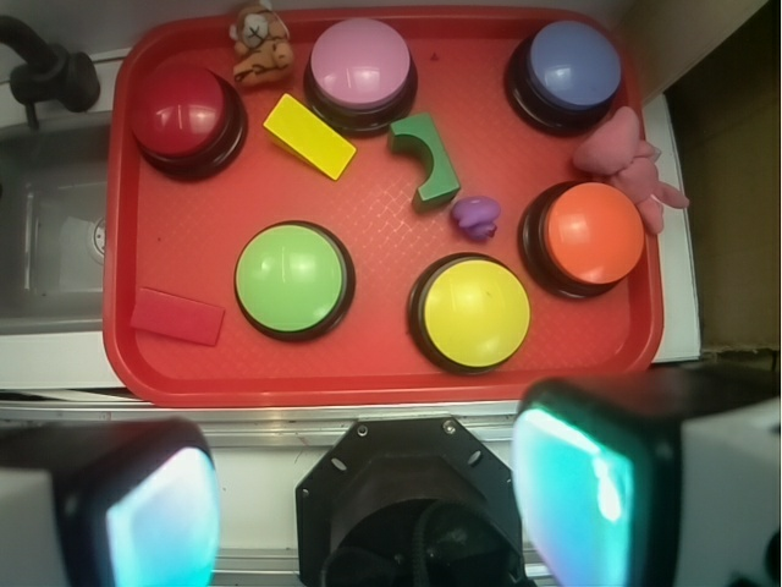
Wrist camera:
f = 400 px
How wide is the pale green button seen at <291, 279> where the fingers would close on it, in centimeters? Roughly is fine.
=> 8 cm
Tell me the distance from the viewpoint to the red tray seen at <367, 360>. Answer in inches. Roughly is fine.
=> 11 in
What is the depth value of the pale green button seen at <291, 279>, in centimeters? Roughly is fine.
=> 26 cm
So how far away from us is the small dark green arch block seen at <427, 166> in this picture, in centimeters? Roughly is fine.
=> 29 cm
